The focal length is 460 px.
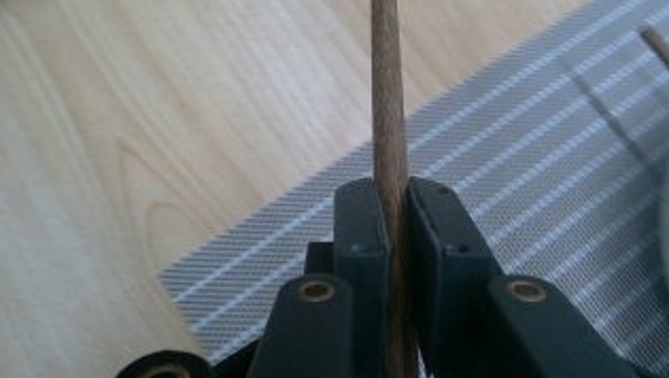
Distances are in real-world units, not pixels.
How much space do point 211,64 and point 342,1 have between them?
6.7cm

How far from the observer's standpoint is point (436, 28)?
0.695ft

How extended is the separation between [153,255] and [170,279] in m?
0.012

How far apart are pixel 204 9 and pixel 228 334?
0.464 feet

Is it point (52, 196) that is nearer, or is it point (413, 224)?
point (413, 224)

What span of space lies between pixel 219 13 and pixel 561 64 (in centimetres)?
15.8

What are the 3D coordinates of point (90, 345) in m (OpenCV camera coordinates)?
(-0.089, 0.057, 0.169)

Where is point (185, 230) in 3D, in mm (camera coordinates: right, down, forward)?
(-58, 16, 182)

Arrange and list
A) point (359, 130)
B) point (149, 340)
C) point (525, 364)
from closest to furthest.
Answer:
point (525, 364) < point (149, 340) < point (359, 130)

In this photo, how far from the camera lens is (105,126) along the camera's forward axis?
192 millimetres

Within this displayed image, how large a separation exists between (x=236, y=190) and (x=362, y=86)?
0.070m

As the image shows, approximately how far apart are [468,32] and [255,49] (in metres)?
0.098

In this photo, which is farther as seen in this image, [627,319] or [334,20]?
[334,20]

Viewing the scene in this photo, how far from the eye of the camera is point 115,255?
178mm

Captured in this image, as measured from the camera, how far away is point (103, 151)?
18.9 centimetres

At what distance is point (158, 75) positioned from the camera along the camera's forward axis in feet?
0.655

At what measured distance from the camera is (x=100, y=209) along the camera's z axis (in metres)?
0.183

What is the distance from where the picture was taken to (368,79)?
0.666 feet

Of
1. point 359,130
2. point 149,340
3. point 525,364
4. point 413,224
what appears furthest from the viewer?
point 359,130

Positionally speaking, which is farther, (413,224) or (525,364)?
(413,224)

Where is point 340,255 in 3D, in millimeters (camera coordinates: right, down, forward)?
(1, 11, 77)

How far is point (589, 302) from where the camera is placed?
0.591ft

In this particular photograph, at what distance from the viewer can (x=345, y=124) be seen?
19.7 centimetres
